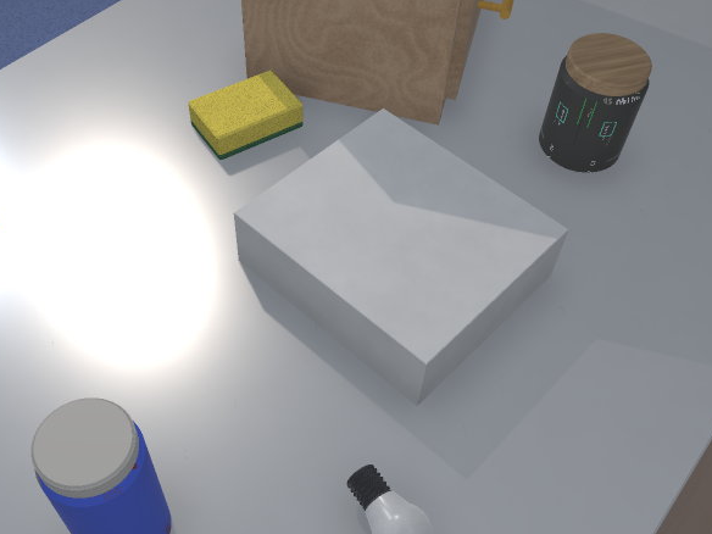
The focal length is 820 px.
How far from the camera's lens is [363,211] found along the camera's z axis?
0.713 metres

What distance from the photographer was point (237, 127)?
82.1 centimetres

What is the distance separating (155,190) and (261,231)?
168 mm

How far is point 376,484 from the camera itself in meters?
0.593

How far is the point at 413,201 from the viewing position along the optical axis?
72.3cm

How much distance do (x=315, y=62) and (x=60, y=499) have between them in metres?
0.536

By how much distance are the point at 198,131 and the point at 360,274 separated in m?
0.288

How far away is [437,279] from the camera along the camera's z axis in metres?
0.670

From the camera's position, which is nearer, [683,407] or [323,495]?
[323,495]

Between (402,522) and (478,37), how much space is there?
62.3 centimetres

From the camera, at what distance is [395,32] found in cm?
81.0

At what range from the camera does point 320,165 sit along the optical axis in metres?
0.745

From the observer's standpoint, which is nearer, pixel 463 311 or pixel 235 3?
pixel 463 311

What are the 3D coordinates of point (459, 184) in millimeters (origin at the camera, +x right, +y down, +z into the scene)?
(92, -73, 738)

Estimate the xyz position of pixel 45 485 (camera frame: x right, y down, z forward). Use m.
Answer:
(-0.183, 0.129, 0.480)

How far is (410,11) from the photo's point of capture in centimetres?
78.9
